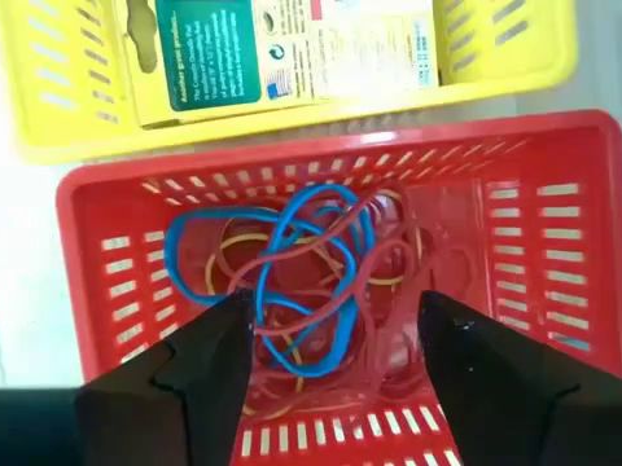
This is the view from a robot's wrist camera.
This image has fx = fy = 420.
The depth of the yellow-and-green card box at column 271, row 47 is 14.9 centimeters.
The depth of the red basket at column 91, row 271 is 11.1 centimeters.
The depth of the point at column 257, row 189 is 14.3 centimeters.
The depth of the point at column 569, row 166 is 12.7 centimeters.
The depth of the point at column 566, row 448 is 5.7 centimeters.
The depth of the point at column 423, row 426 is 15.7 centimeters.
